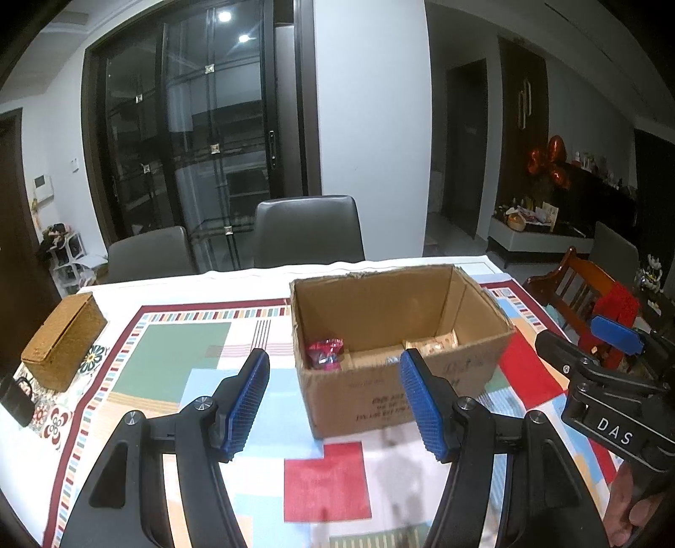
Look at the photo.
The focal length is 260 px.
### What is the distance between the camera and pixel 512,377? Measure in metres. Return JSON.
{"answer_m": 0.332}

### Please report the distance between the lens and pixel 205,95. Measure in metres. Return JSON.
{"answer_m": 0.998}

### Estimate how far from the lens pixel 454,444 is. Measure in metres. Return JSON.
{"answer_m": 0.063}

### Tell me the distance from the viewpoint to pixel 222,256. Measure in metres. Return JSON.
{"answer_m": 1.580}

### Range to pixel 549,197? Measure in metres. Return JSON.
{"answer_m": 1.885}

### What margin of depth does pixel 135,247 have over pixel 477,423? Measure in metres. Return JSON.
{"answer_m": 0.616}

